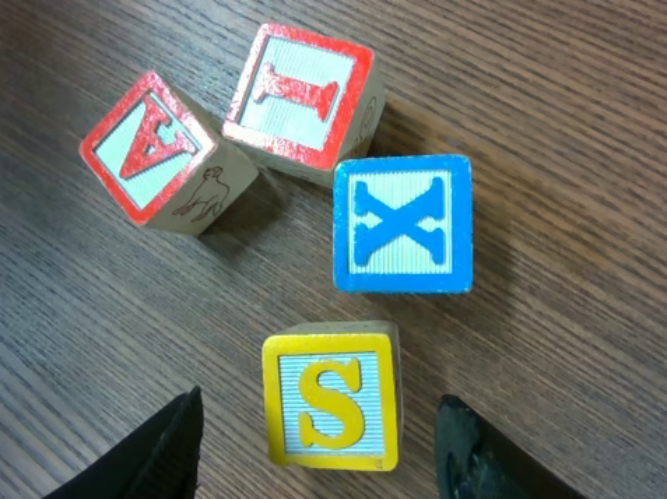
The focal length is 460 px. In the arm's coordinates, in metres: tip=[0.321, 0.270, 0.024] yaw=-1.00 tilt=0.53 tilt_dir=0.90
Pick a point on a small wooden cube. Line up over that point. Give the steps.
Small wooden cube: pixel (333, 406)
Going straight down, the gripper lands at: (323, 409)
Error right in the picture ≈ 0.003 m
Error up in the picture ≈ 0.001 m
Picture right, in the arm's axes = (cos(yaw), sin(yaw)) = (cos(-1.00), sin(-1.00)) = (0.540, -0.841)
Picture up, in the arm's axes = (-sin(yaw), cos(yaw)) = (0.841, 0.540)
Move = error right × picture right + error up × picture up = 0.003 × (0.540, -0.841) + 0.001 × (0.841, 0.540) = (0.002, -0.002) m
New position = tip + move = (0.321, 0.270) + (0.002, -0.002) = (0.323, 0.268) m
Distance to move = √(0.002² + (-0.002)²) = 0.003 m
Lined up before the move (within 0.02 m)? 0.003 < 0.02, so yes
